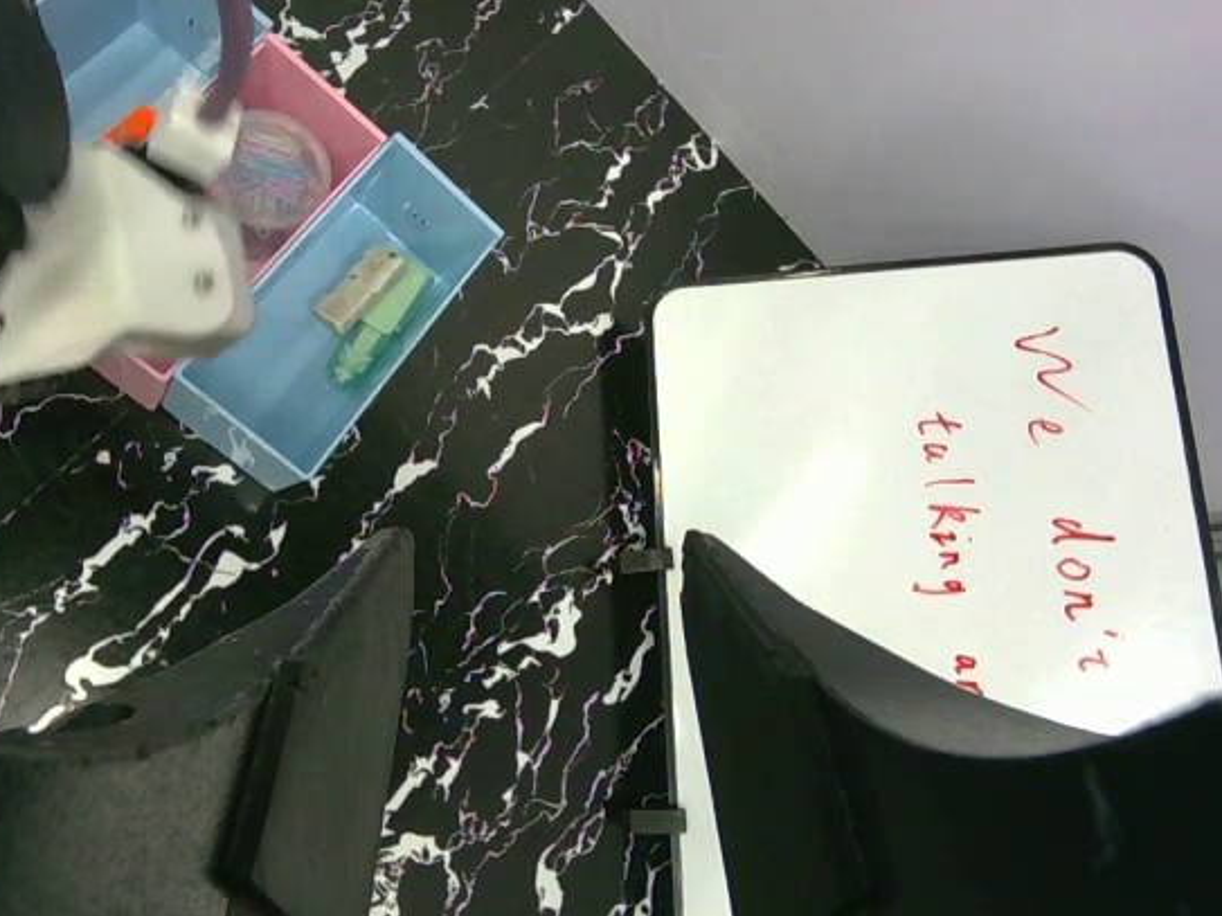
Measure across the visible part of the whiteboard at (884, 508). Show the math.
True size ≈ 29.5 cm
Edges: (662, 527), (1198, 483)
Size in the image = √((1198 - 662)² + (527 - 483)²) = 538 px
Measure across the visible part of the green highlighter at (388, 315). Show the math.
True size ≈ 8.3 cm
Edges: (335, 383), (424, 270)
Size in the image = √((424 - 335)² + (383 - 270)²) = 144 px
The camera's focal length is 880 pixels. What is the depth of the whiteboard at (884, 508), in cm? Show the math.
Distance from the camera = focal length · true size / size in the image = 880 · 29.5 / 538 = 48.3 cm
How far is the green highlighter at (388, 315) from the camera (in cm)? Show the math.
Distance from the camera = focal length · true size / size in the image = 880 · 8.3 / 144 = 50.7 cm
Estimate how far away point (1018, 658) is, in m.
0.48
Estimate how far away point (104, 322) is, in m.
0.23
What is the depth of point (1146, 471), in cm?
48.3
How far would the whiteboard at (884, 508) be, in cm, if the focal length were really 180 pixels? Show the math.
Distance from the camera = focal length · true size / size in the image = 180 · 29.5 / 538 = 9.9 cm
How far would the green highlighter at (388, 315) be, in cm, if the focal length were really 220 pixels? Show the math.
Distance from the camera = focal length · true size / size in the image = 220 · 8.3 / 144 = 12.7 cm
